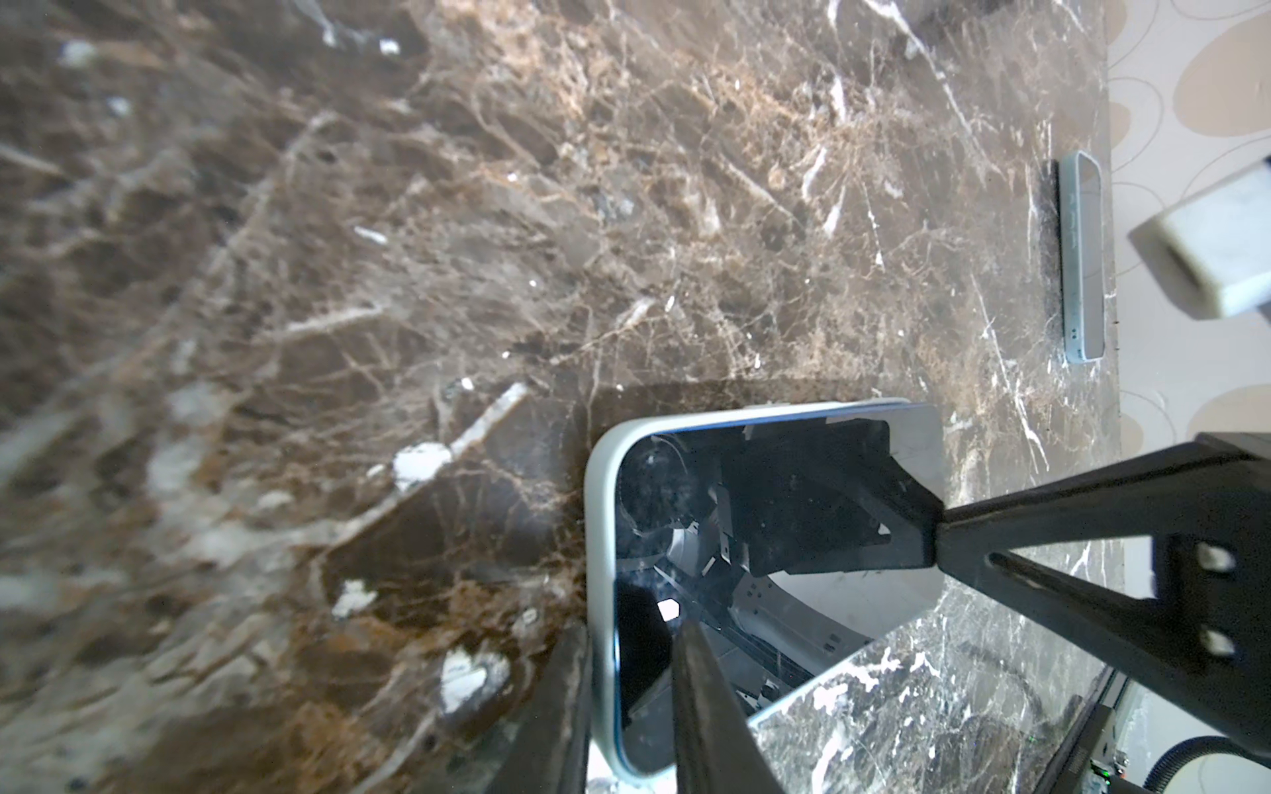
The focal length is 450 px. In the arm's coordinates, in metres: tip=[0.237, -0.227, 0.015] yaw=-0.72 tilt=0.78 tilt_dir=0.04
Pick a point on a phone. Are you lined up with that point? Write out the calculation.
Phone: pixel (725, 538)
Spot straight below the gripper: (626, 653)
Error right in the image ≈ 0.027 m
Error up in the image ≈ 0.019 m
Image right, in the arm's axes = (cos(yaw), sin(yaw)) = (cos(-0.72), sin(-0.72)) = (0.752, -0.659)
Image up, in the arm's axes = (-sin(yaw), cos(yaw)) = (0.659, 0.752)
Move = error right × image right + error up × image up = 0.027 × (0.752, -0.659) + 0.019 × (0.659, 0.752) = (0.033, -0.004) m
Goal = tip + move = (0.237, -0.227) + (0.033, -0.004) = (0.270, -0.231) m
Length of the move = √(0.033² + (-0.004)²) = 0.033 m
Lined up (within 0.02 m)? 0.033 ≥ 0.02, so no
